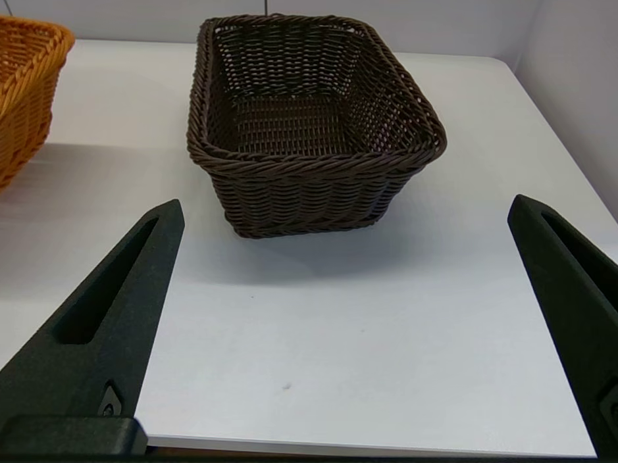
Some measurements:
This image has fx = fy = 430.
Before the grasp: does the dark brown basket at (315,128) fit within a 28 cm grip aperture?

yes

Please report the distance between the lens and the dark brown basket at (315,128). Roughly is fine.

50 cm

